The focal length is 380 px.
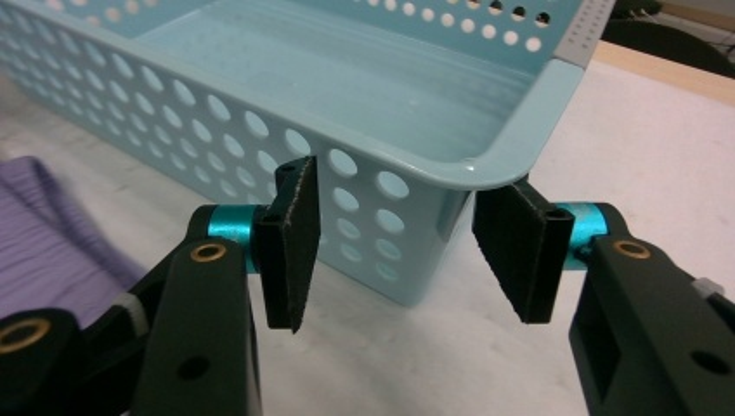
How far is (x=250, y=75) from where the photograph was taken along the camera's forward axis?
251 millimetres

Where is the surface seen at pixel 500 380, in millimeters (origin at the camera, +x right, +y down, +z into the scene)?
(48, 62, 135)

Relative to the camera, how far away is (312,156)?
0.101m

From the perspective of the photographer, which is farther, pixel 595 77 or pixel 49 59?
pixel 595 77

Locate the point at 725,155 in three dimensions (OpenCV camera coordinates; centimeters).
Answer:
(21.0, -3.2, 21.9)

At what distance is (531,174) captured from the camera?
204 millimetres

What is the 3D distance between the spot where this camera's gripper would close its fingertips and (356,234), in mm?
17

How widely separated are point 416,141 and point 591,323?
0.151 meters

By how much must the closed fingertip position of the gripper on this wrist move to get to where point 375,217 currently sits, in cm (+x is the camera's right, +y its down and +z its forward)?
(-0.6, -0.6, -0.4)

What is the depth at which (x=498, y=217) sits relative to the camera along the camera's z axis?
92 millimetres

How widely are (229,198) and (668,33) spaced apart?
1000mm

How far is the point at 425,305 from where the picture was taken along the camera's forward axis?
153mm

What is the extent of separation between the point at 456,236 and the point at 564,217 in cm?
10.2

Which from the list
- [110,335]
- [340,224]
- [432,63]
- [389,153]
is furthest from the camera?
[432,63]

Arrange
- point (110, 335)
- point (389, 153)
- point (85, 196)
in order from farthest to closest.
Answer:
point (85, 196)
point (389, 153)
point (110, 335)

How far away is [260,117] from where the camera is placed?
0.354ft

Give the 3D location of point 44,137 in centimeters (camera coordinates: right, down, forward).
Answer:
(-17.8, -3.9, 20.6)

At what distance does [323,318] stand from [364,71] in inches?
6.74

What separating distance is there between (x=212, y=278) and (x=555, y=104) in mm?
97

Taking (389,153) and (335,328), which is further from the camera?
(335,328)

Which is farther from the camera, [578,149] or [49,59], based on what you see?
[578,149]

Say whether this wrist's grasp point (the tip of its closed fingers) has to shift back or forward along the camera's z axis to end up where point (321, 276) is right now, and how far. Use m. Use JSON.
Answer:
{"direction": "forward", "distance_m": 0.047}

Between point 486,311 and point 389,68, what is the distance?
0.572ft

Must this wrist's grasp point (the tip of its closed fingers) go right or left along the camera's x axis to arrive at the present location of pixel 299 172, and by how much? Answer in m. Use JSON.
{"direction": "left", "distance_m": 0.026}

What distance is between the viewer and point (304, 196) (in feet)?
0.298

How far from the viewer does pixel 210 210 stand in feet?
0.284

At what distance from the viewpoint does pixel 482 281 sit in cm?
16.1
